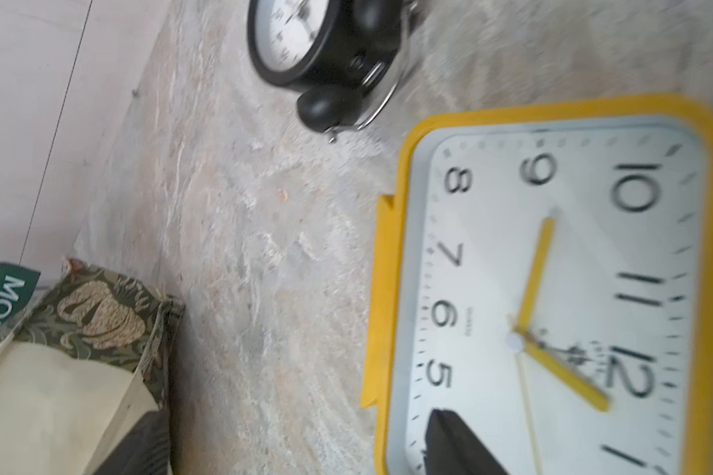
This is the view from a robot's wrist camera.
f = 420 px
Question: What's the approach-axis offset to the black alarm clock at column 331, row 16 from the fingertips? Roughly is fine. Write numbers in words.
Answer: sixteen centimetres

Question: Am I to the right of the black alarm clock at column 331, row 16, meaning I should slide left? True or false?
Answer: false

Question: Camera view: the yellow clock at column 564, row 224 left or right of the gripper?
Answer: right

